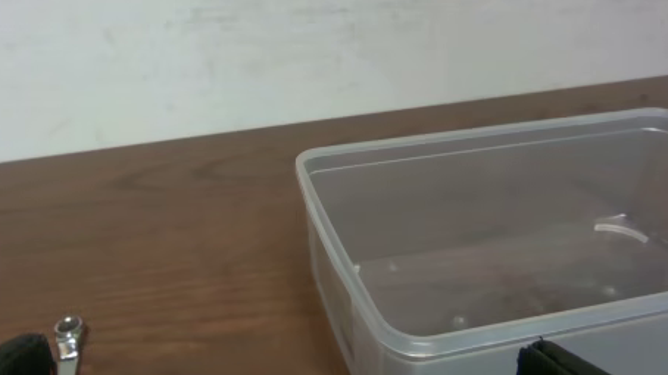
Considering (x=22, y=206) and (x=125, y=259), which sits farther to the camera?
(x=22, y=206)

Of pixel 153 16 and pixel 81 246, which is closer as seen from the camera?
pixel 81 246

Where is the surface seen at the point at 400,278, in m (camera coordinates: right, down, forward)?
(0.051, 0.070, 0.373)

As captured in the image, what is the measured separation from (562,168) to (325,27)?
309mm

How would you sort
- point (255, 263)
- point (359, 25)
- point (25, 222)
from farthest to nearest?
point (359, 25) > point (25, 222) > point (255, 263)

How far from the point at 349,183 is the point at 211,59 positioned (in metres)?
0.29

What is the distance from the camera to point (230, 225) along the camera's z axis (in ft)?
1.41

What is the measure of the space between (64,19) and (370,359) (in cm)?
46.8

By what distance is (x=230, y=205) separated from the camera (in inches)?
18.08

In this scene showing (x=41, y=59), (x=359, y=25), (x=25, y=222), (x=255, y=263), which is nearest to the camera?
(x=255, y=263)

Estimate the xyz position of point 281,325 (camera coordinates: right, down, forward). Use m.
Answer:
(-0.037, 0.096, 0.327)

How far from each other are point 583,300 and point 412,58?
37.7 cm

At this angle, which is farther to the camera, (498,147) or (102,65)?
(102,65)

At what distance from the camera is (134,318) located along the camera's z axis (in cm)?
32.6

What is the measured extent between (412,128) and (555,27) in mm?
253

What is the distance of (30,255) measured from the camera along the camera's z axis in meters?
0.38

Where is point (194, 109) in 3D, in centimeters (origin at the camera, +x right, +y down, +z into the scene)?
(-17.0, -9.5, 57.0)

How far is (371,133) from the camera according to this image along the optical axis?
1.986ft

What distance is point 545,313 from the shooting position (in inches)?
13.58

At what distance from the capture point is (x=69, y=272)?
36.6cm

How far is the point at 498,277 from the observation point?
37.7 centimetres

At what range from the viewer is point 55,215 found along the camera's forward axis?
43.6 cm

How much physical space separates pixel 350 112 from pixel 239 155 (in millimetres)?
171
